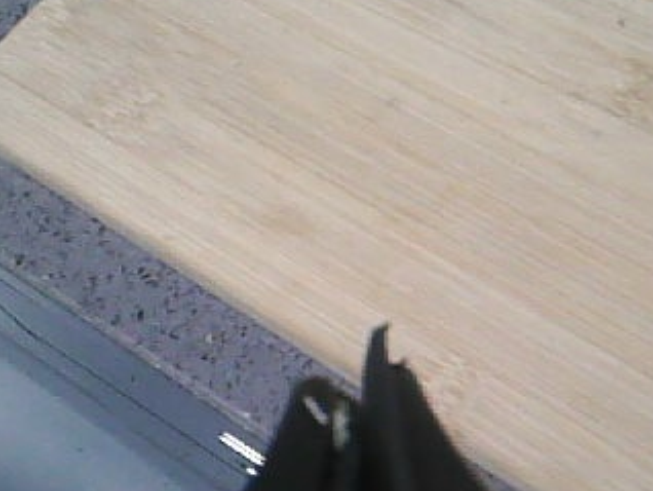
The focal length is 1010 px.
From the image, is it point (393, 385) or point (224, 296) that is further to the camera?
point (224, 296)

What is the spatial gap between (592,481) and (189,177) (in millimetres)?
144

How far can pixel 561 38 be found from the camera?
12.51 inches

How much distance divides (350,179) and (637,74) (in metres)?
0.095

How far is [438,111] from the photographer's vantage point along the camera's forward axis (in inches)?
12.25

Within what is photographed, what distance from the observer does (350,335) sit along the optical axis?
28.5 cm

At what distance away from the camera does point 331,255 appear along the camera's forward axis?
0.295 metres

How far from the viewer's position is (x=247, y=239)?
0.299m

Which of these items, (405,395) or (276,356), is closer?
(405,395)

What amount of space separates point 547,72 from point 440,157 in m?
0.045

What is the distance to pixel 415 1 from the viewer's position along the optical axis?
0.329 metres

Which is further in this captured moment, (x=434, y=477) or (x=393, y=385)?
(x=393, y=385)

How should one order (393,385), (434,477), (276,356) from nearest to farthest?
(434,477) → (393,385) → (276,356)

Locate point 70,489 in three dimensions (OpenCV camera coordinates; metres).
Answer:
(-0.281, 0.267, 1.143)

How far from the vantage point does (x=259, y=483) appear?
9.0 centimetres

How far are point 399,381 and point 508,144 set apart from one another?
0.663 ft

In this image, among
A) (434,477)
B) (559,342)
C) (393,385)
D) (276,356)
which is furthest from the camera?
(276,356)

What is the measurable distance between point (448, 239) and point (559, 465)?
69mm

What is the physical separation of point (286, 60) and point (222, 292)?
8.0cm

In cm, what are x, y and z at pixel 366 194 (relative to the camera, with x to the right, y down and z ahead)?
(1.2, -1.5, 30.2)

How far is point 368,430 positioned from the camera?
0.099 m

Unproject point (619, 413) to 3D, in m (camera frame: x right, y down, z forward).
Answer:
(0.077, 0.044, 0.269)

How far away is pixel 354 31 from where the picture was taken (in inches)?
12.84
